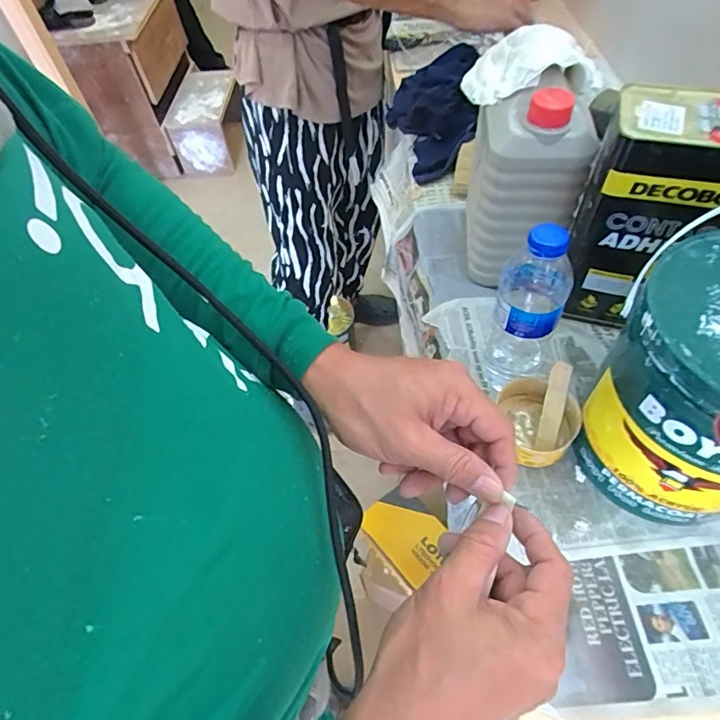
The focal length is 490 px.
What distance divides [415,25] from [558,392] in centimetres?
86.1

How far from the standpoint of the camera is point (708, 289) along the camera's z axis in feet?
1.142

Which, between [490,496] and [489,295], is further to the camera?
[489,295]

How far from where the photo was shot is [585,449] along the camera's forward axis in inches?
18.82

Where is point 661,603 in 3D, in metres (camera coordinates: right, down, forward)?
(0.260, 0.210, 0.423)

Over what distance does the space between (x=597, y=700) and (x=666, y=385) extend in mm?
259

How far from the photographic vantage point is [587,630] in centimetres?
41.7

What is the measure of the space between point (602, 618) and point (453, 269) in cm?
42.7

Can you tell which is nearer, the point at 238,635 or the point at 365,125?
the point at 238,635

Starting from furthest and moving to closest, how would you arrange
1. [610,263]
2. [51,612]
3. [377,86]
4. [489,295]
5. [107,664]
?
[377,86]
[489,295]
[610,263]
[107,664]
[51,612]

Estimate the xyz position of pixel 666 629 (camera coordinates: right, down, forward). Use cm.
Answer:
(25.7, 22.6, 41.2)

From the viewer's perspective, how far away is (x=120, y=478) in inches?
7.57

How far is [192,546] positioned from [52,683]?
0.066 m

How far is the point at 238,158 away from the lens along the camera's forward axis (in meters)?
2.096

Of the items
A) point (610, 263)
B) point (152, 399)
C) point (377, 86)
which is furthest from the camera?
point (377, 86)

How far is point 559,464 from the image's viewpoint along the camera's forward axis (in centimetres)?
50.0

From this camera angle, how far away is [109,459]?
0.619 ft

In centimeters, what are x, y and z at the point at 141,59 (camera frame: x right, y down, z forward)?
(-78.6, -108.2, 176.3)

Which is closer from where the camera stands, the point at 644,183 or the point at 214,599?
the point at 214,599

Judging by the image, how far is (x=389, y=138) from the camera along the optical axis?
3.630 feet

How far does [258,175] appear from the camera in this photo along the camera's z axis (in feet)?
3.267

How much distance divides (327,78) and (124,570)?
90.0 cm

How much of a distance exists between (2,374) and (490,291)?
0.551 meters
